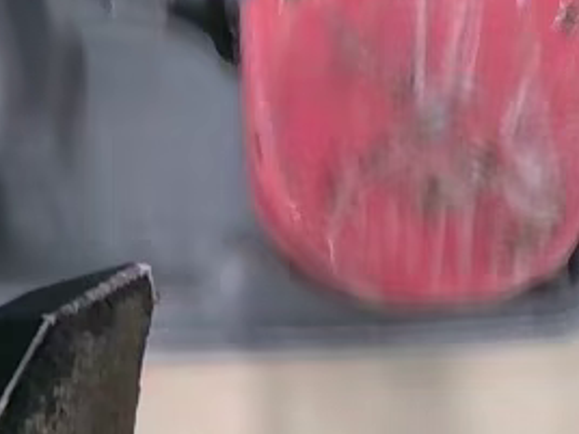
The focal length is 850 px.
depth of pixel (392, 277)
[centimetres] -> roughly 13.0 cm
how far away is pixel (405, 175) from pixel (461, 348)
[centimetres] -> roughly 3.9 cm
Less than 31 cm from the camera: is that where pixel (528, 57) is? Write 1 for yes and 0 for no. -> 1
what depth is pixel (461, 348) at
[centimetres] -> roughly 15.1 cm
Depth reading at pixel (405, 175), in centimetres? -> roughly 13.0 cm
